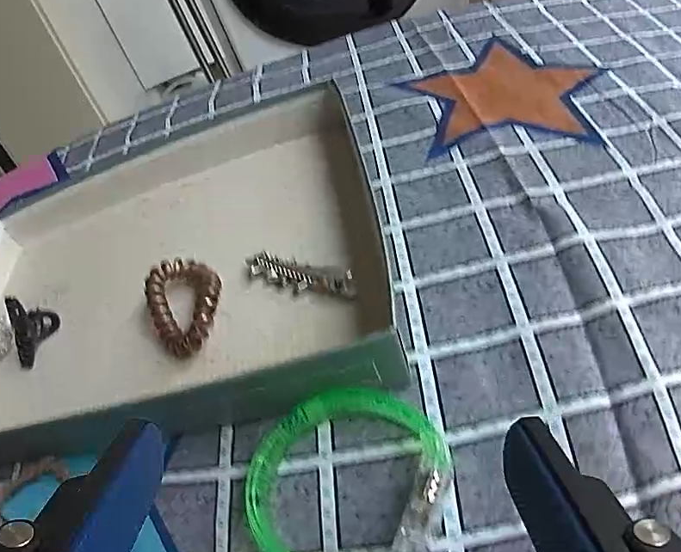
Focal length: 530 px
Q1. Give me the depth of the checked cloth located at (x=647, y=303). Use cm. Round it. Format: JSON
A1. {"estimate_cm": 19}

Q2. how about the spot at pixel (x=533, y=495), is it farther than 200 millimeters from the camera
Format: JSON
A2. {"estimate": false}

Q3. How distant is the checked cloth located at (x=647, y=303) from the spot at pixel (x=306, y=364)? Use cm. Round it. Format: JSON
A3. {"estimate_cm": 14}

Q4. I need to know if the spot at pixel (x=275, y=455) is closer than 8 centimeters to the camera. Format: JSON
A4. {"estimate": false}

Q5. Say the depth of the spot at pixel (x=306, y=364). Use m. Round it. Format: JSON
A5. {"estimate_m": 0.18}

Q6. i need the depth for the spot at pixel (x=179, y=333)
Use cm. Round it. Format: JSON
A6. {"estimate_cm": 24}

